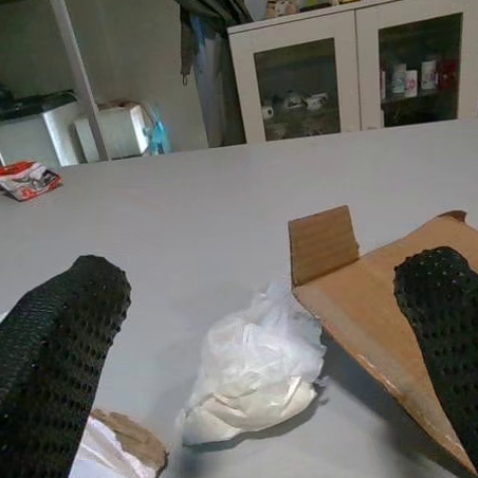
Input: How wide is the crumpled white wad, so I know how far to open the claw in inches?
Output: Maybe 1.7 inches.
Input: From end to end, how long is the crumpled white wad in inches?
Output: 2.7 inches, roughly.
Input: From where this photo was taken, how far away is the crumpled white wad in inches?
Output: It's 6.3 inches away.
